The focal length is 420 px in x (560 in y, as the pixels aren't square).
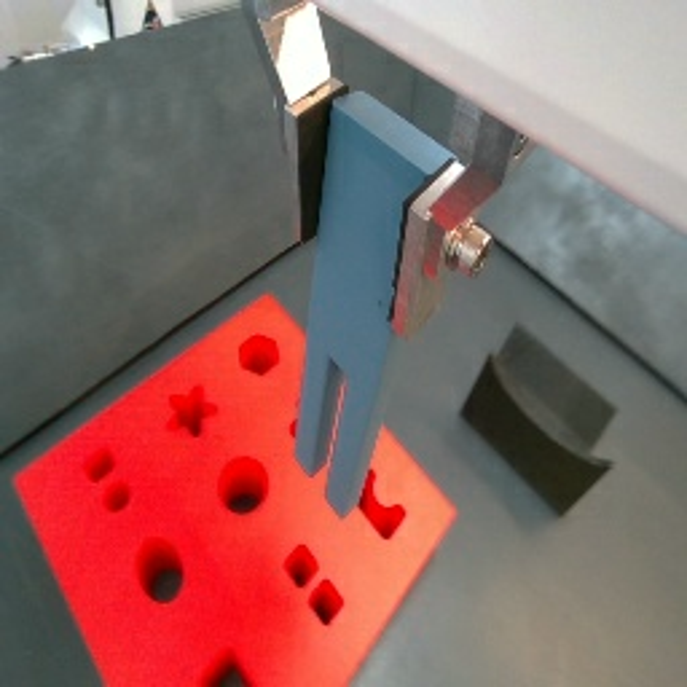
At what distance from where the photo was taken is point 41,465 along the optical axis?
294mm

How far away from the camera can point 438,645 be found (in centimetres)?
31.9

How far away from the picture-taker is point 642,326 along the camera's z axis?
1.666 ft

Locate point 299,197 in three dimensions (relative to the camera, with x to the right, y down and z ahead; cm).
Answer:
(-1.2, -3.7, 13.8)

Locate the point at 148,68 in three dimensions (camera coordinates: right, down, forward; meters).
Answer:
(-0.180, -0.201, 0.401)

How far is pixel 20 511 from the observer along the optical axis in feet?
1.06

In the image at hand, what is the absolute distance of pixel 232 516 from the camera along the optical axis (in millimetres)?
296

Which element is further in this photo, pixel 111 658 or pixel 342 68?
pixel 342 68

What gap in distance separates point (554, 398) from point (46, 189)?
505 mm

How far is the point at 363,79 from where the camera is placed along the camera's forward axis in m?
0.56

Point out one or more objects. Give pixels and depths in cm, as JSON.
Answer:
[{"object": "red board", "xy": [162, 497], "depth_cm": 29.6}]

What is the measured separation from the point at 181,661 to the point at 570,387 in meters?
0.40

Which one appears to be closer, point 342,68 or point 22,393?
point 22,393

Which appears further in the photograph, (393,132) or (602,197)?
(602,197)

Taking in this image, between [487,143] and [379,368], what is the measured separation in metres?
0.07

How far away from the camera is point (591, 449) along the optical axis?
42.4 centimetres

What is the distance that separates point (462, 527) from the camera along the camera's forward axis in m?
0.37

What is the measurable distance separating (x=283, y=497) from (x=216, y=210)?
257 millimetres
